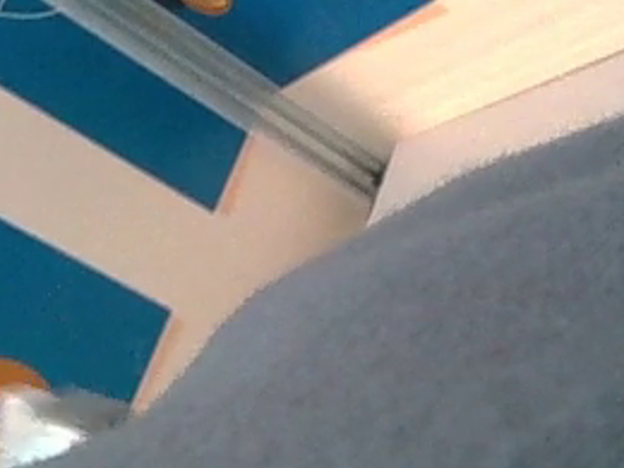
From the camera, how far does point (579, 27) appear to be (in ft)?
2.398

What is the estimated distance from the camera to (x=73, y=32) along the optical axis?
34.81 inches

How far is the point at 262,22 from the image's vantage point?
0.870 meters

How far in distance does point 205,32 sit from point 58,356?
33.8 centimetres

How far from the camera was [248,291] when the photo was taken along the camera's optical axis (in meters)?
0.939

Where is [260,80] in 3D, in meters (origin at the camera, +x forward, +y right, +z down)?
(0.954, -0.052, -0.156)

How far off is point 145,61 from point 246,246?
20.8 centimetres

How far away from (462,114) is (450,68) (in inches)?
2.64

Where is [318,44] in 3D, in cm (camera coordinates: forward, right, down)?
(86.8, 0.5, -17.5)

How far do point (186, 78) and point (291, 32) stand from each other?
5.06 inches

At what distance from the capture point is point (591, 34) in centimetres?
73.5

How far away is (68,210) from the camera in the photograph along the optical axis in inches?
33.61

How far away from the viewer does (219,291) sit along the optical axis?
3.021ft

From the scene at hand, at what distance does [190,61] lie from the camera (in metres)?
0.930
